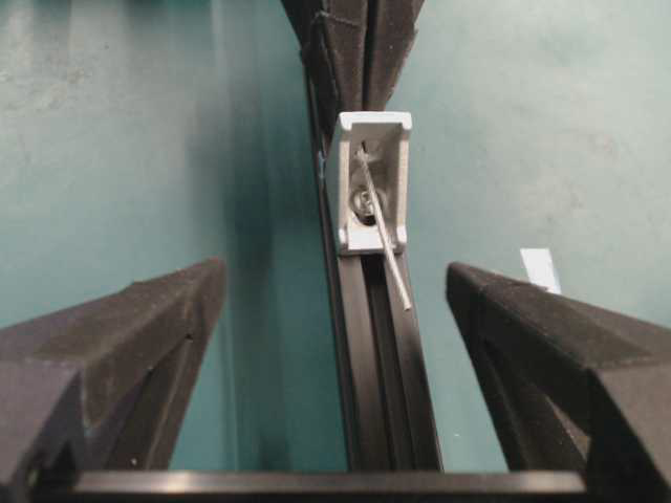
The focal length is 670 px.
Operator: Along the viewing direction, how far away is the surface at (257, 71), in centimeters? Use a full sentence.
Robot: From the viewpoint of this photo, the surface at (257, 71) is 25.5 centimeters away.
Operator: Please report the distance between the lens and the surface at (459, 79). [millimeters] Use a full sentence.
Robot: From where the picture was taken, the surface at (459, 79) is about 270 millimeters away.
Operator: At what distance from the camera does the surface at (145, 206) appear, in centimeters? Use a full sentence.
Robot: The surface at (145, 206) appears at a camera distance of 21.9 centimeters.
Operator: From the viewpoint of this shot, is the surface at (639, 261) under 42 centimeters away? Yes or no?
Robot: Yes
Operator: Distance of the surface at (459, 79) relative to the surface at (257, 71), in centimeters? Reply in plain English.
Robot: Straight-line distance, the surface at (257, 71) to the surface at (459, 79): 8.2 centimeters.
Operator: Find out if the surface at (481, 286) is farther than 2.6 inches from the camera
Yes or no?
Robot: Yes
